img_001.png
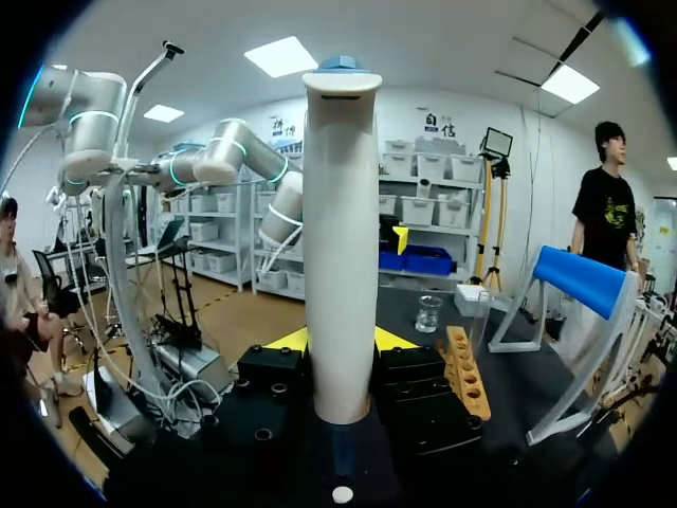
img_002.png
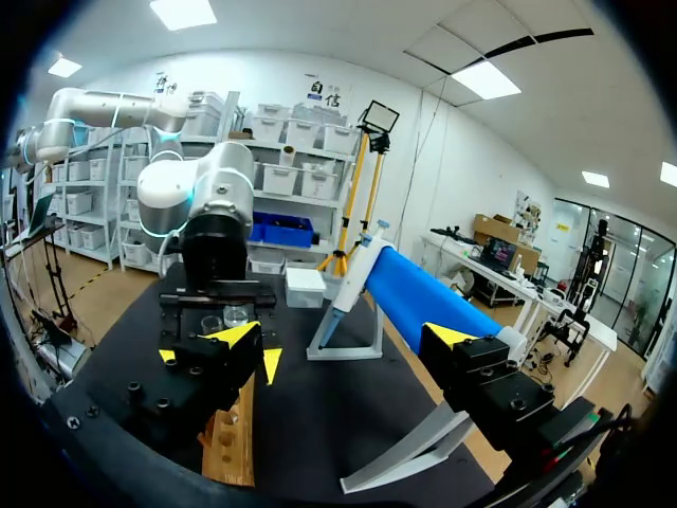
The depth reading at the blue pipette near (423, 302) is 21 cm.
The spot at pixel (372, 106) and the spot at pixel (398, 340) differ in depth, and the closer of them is the spot at pixel (372, 106).
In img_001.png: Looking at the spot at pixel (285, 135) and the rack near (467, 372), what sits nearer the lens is the rack near (467, 372).
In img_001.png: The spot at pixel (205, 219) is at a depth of 312 cm.
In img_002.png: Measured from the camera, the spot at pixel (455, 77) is 163 cm away.
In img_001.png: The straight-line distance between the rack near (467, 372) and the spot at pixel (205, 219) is 380 cm.
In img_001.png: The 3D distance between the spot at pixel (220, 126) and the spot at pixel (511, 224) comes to 275 cm.
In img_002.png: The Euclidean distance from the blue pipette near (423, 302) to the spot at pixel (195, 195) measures 31 cm.
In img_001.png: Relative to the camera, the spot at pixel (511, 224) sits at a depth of 203 cm.
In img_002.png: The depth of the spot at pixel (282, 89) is 190 cm.
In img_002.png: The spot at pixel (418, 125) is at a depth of 235 cm.
